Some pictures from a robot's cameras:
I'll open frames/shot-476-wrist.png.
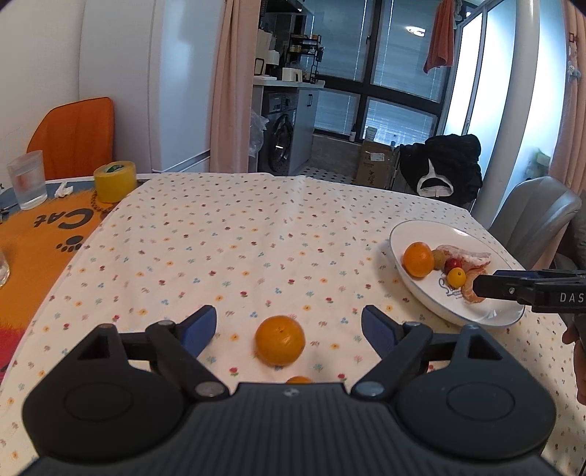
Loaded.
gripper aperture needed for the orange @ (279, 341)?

Approximately 3.9 cm.

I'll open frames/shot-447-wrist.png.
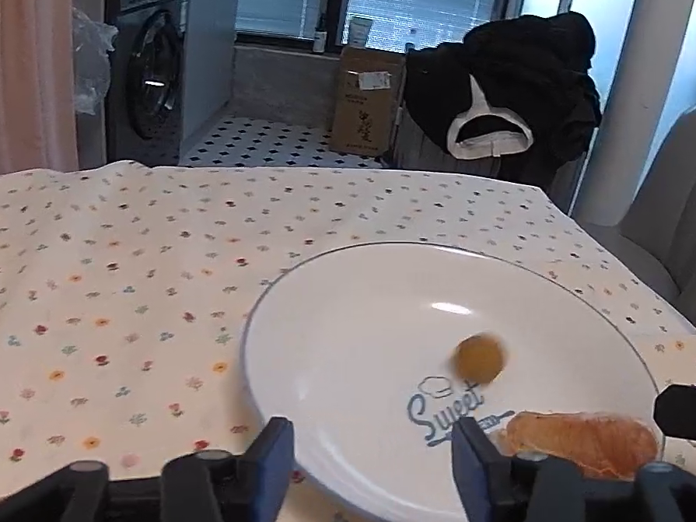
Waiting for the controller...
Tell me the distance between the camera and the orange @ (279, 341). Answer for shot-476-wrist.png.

Close to 19.2 cm.

